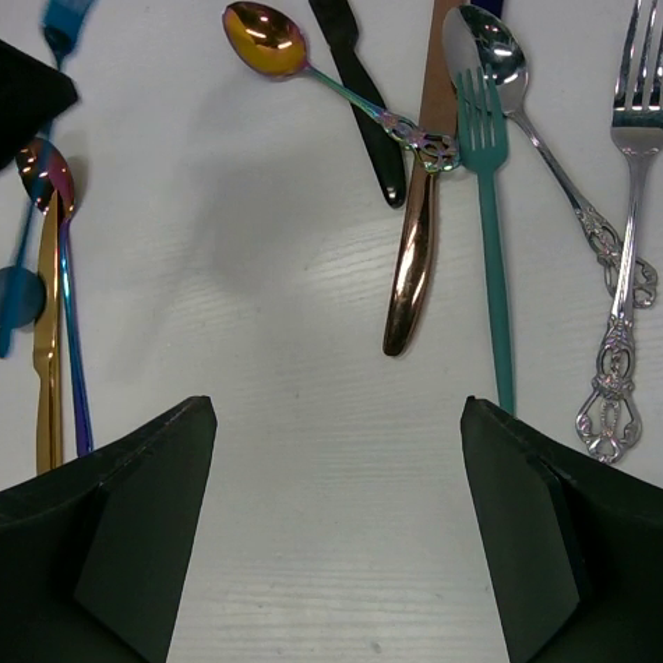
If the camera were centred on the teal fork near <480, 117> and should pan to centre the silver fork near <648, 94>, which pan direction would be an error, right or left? left
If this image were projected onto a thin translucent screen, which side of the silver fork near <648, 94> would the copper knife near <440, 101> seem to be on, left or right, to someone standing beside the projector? left
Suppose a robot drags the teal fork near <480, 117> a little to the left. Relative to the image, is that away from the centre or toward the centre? toward the centre
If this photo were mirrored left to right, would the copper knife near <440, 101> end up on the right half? no
